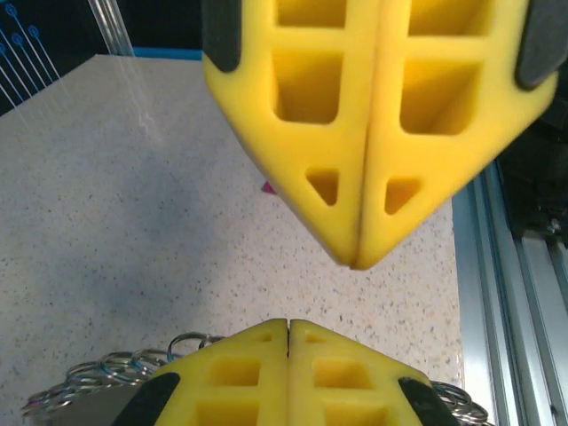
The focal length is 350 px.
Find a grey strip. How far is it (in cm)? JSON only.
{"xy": [119, 43], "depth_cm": 75.6}
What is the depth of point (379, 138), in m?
0.05
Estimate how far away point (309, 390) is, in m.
0.06
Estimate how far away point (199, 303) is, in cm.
31.1
